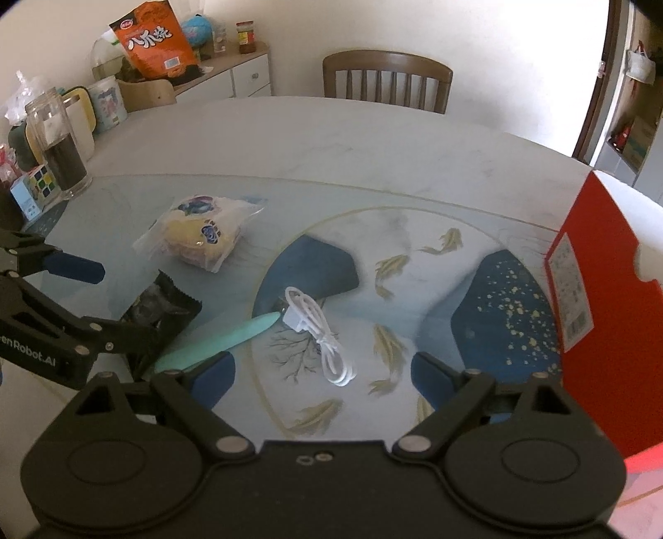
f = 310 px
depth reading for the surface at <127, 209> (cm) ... 31
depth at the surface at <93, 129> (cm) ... 49
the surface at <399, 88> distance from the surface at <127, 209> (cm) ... 103
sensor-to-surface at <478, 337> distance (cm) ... 20
